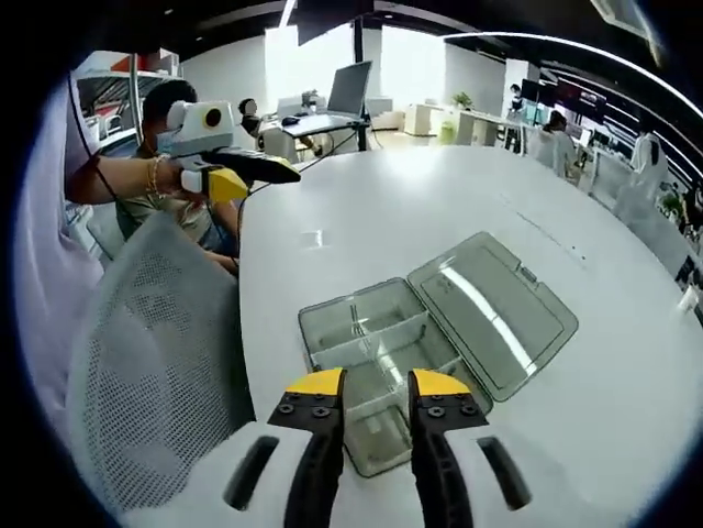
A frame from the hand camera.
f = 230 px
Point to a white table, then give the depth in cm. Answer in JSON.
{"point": [363, 209], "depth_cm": 44.7}

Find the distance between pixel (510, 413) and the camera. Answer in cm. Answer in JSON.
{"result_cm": 16.6}

